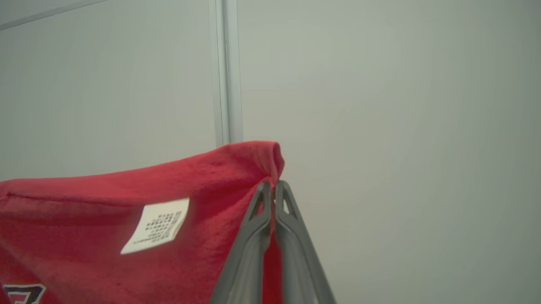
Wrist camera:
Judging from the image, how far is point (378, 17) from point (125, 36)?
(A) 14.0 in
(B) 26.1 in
(B) 26.1 in

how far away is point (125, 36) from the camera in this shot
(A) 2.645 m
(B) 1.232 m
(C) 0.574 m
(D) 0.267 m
(C) 0.574 m

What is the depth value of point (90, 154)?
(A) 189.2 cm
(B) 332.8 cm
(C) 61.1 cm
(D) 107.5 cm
(C) 61.1 cm

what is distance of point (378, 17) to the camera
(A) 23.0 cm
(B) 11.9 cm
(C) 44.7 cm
(C) 44.7 cm

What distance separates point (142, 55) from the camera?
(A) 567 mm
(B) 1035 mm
(A) 567 mm

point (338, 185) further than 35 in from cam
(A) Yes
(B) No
(B) No

